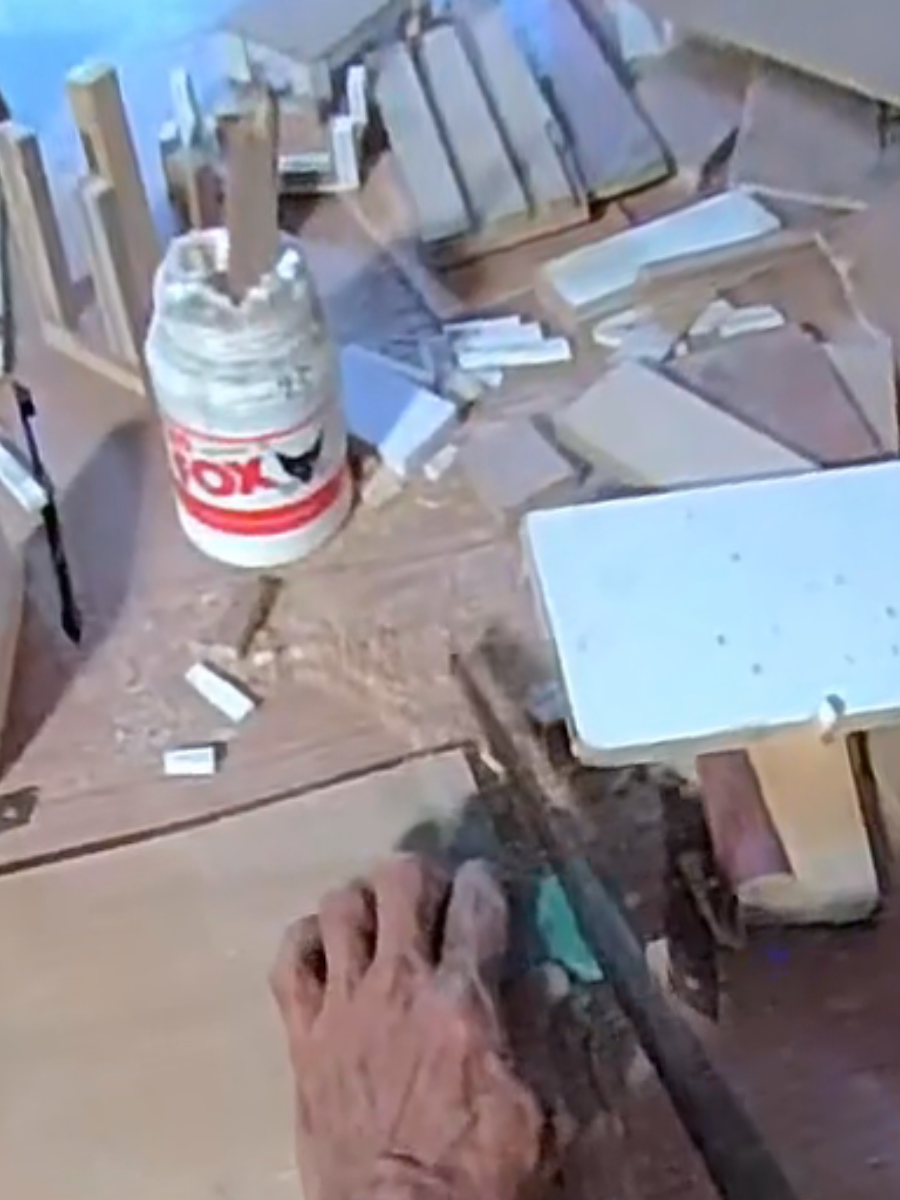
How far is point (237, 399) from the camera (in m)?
0.605
